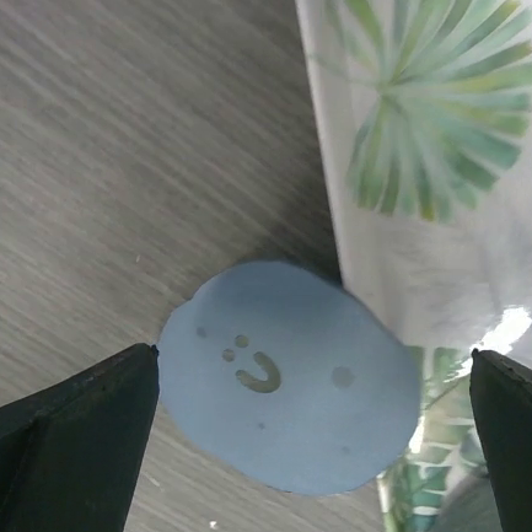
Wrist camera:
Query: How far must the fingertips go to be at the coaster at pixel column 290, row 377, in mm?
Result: 14 mm
